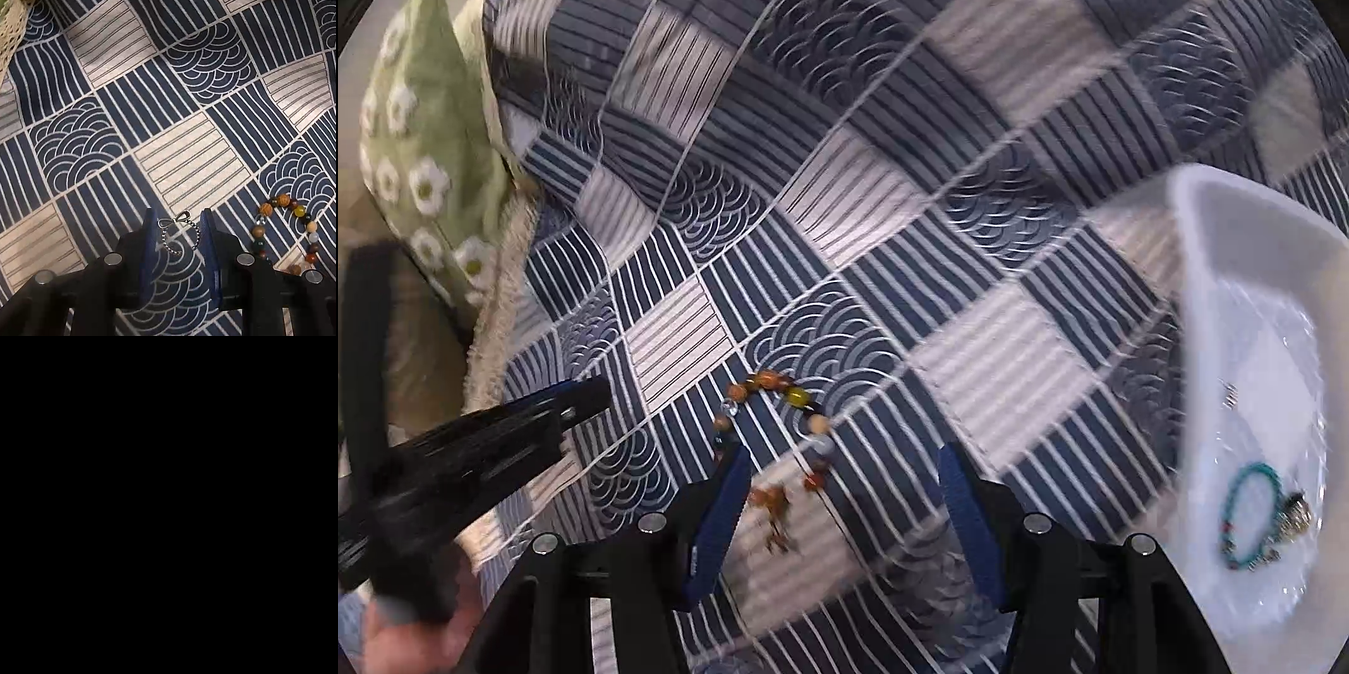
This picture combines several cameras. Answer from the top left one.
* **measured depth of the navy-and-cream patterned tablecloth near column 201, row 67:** 0.21 meters
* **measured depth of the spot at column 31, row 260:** 0.15 meters
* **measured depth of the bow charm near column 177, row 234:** 0.17 meters
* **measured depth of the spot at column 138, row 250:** 0.08 meters
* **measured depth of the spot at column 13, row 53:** 0.15 meters
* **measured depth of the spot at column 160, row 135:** 0.20 meters
